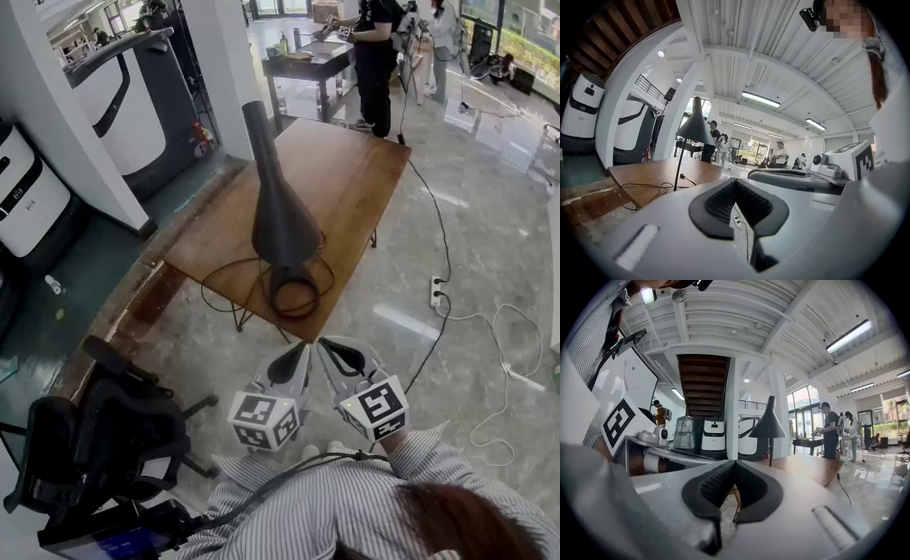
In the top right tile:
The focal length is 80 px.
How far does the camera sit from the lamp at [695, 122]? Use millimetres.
About 296 millimetres
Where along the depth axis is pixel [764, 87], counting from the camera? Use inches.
About 81.7 inches
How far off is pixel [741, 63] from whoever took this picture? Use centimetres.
About 151.5 centimetres
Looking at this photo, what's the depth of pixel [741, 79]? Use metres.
About 2.017 metres
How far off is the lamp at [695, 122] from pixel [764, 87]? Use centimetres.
About 249.5 centimetres
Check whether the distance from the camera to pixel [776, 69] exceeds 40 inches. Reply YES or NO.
YES
